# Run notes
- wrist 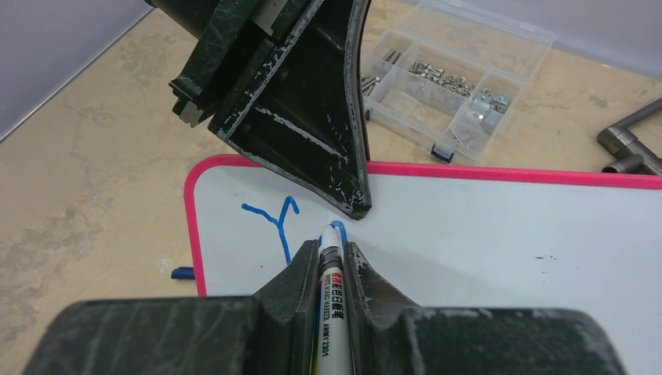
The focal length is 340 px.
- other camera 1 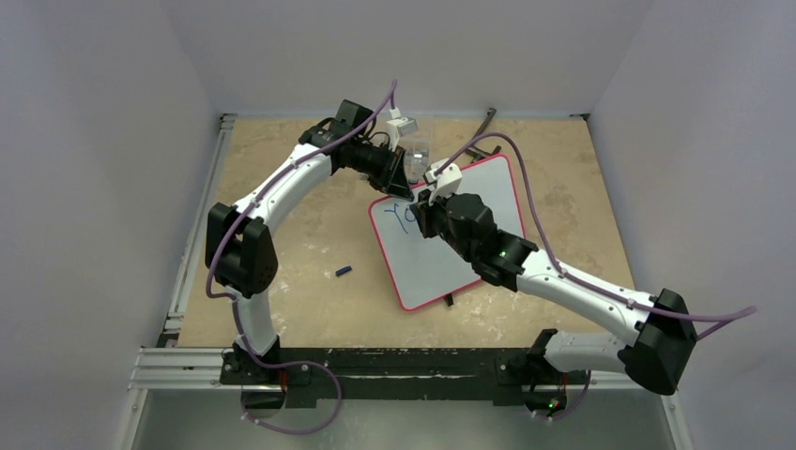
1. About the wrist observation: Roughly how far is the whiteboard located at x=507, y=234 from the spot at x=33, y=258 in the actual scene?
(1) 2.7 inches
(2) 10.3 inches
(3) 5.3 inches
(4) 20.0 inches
(4)
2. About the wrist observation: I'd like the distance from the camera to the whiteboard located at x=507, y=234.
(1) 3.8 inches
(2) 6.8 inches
(2)
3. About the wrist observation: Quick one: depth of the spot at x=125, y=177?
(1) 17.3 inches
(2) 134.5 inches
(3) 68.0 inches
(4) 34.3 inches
(1)
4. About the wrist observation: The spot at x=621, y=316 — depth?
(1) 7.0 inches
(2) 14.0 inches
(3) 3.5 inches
(1)
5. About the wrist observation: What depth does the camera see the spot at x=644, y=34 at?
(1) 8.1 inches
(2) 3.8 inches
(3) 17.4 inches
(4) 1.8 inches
(3)
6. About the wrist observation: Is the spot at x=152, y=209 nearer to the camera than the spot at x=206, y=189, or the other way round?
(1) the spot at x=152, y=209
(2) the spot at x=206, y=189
(2)
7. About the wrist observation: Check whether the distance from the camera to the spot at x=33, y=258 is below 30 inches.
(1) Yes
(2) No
(1)
